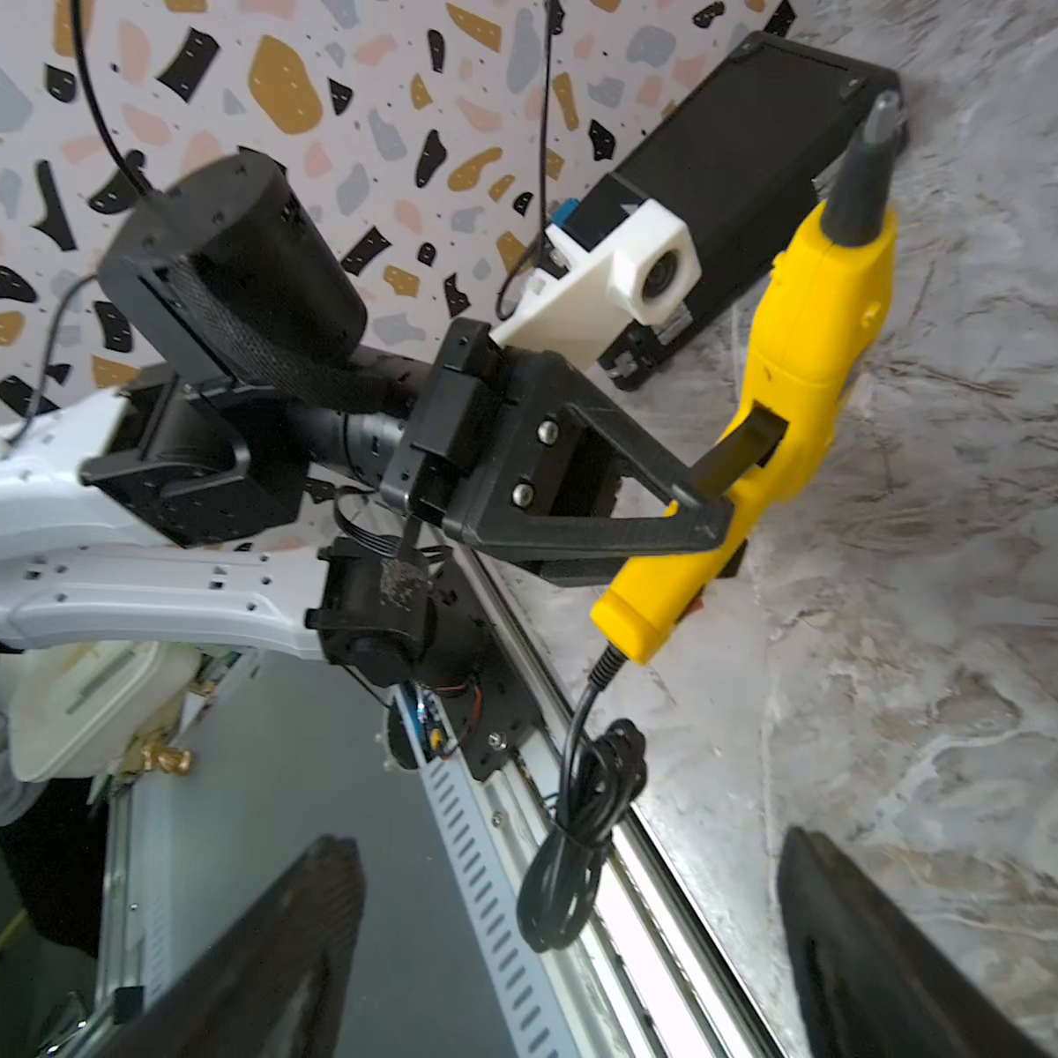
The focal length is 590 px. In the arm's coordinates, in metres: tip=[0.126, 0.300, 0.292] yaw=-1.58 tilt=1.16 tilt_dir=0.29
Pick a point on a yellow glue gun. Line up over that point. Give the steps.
Yellow glue gun: at (823, 310)
Where the gripper would land: (900, 935)
Gap right in the image ≈ 0.058 m (as if seen from straight overhead; perspective puts the point's pixel left of the landing spot)
Gap up in the image ≈ 0.110 m
Image right, in the arm's axes = (cos(yaw), sin(yaw)) = (cos(-1.58), sin(-1.58)) = (-0.009, -1.000)
Image up, in the arm's axes = (-sin(yaw), cos(yaw)) = (1.000, -0.009)
Move = gap right × image right + gap up × image up = 0.058 × (-0.009, -1.000) + 0.110 × (1.000, -0.009) = (0.109, -0.059) m
Goal = tip + move = (0.126, 0.300) + (0.109, -0.059) = (0.235, 0.241) m
Distance to move = √(0.109² + (-0.059)²) = 0.124 m
Lined up before the move (within 0.02 m)? 0.124 ≥ 0.02, so no
